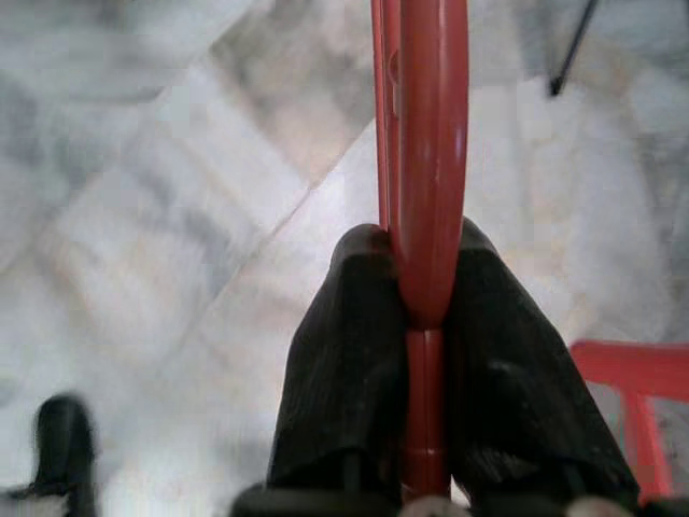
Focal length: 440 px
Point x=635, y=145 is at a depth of 85.7 centimeters.
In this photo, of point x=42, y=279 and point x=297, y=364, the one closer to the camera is point x=297, y=364.
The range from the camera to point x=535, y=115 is 84.0 centimeters.
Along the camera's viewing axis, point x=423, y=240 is 6.0 centimeters out.
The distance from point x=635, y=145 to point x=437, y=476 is 99.9 centimeters.
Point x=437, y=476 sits 6.6 centimeters from the camera.
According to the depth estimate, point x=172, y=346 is 64.7 centimeters from the camera.
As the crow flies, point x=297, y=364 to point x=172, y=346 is 64.9 centimeters.
